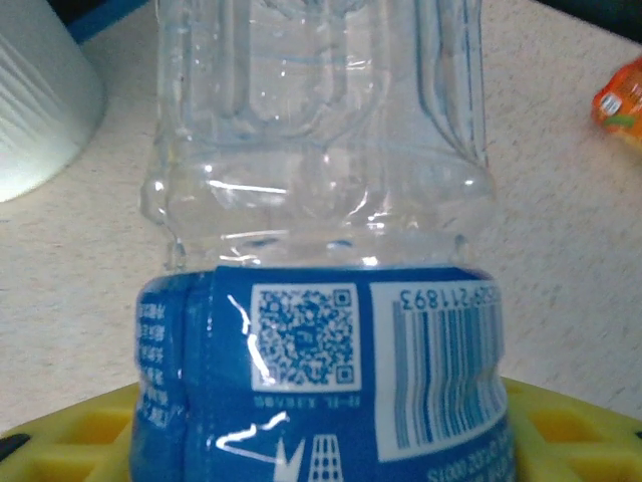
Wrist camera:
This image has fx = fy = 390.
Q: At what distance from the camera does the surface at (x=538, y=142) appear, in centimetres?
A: About 33.7 centimetres.
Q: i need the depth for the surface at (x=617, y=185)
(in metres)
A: About 0.308 metres.
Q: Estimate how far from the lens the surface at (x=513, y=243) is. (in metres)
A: About 0.300 metres.
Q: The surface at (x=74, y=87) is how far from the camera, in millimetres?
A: About 395 millimetres.
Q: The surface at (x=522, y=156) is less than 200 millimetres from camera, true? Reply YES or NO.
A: NO.
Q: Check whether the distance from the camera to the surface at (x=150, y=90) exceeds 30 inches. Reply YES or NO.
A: NO.
